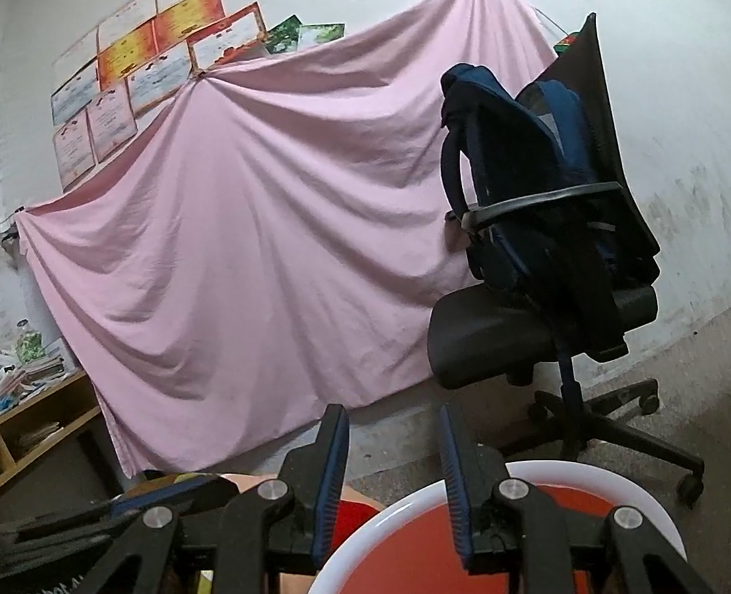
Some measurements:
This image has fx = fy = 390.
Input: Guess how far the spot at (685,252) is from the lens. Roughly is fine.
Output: Somewhere near 105 cm.
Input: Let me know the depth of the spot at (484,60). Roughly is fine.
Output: 97 cm from the camera.
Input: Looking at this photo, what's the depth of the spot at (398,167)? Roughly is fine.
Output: Around 104 cm.
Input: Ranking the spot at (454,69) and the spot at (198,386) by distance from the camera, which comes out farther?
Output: The spot at (198,386) sits farther back.
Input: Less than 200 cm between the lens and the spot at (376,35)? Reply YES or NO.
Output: YES
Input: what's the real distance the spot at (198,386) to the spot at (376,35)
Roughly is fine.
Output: Estimated: 121 cm.
